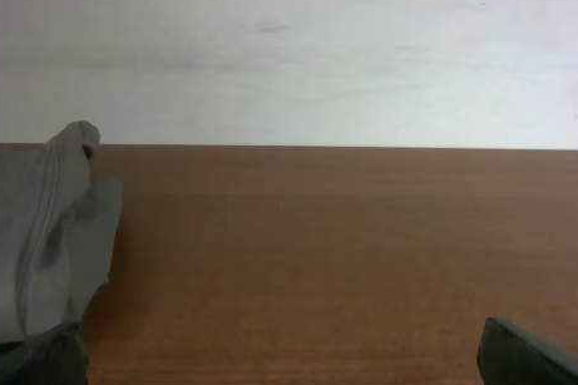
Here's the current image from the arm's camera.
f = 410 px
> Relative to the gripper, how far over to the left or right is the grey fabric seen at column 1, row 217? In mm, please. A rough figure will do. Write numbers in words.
left: two hundred nine millimetres
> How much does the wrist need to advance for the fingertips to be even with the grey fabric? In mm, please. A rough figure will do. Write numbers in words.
one hundred eighty-nine millimetres
